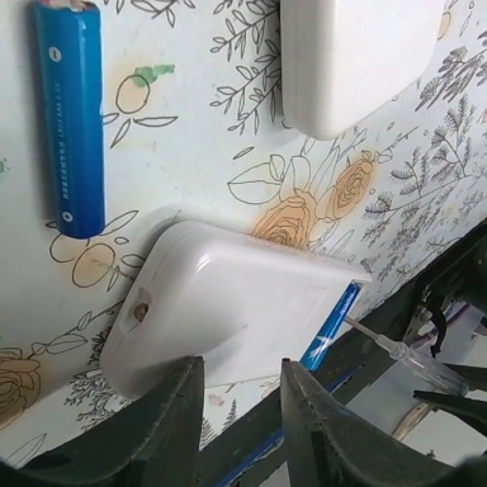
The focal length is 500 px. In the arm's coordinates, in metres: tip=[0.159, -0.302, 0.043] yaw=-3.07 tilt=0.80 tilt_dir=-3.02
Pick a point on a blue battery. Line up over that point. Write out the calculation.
Blue battery: at (67, 22)
Where the gripper would land: (208, 342)
Gap right in the image ≈ -0.020 m
Gap up in the image ≈ 0.096 m
Image right, in the arm's axes = (cos(yaw), sin(yaw)) = (cos(-3.07), sin(-3.07)) = (-0.997, -0.072)
Image up, in the arm's axes = (-sin(yaw), cos(yaw)) = (0.072, -0.997)
Move = gap right × image right + gap up × image up = -0.020 × (-0.997, -0.072) + 0.096 × (0.072, -0.997) = (0.027, -0.094) m
New position = tip + move = (0.159, -0.302) + (0.027, -0.094) = (0.186, -0.396) m
Length of the move = √(0.027² + (-0.094)²) = 0.098 m
Lined up before moving (within 0.02 m)? 0.098 ≥ 0.02, so no
